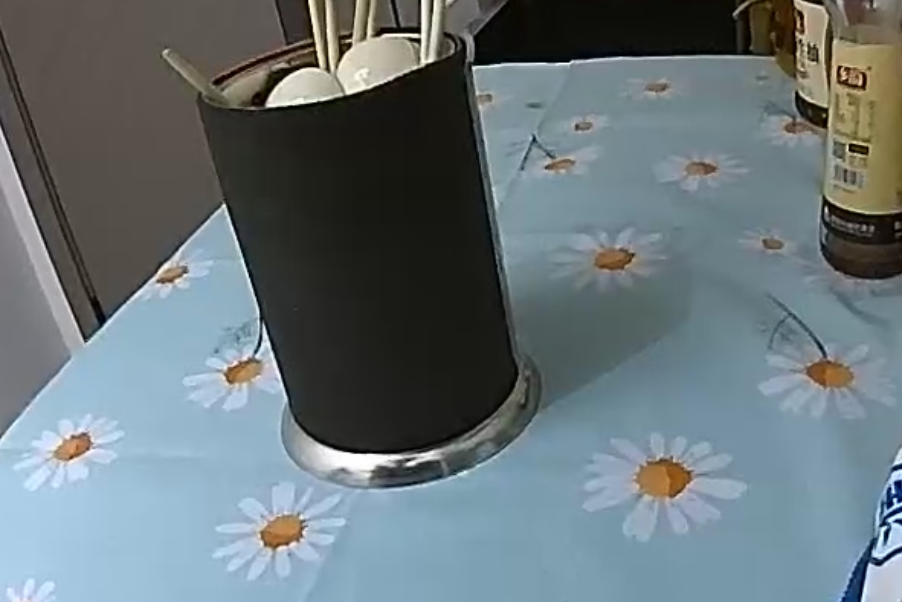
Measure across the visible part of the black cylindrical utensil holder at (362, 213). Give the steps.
Real span ~ 9.9 cm
Opposite edges: (252, 286), (495, 235)
Apparent span = sqrt((495 - 252)**2 + (286 - 235)**2) = 248 px
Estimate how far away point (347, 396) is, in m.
0.380
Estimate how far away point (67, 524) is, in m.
0.406
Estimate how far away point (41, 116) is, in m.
1.654
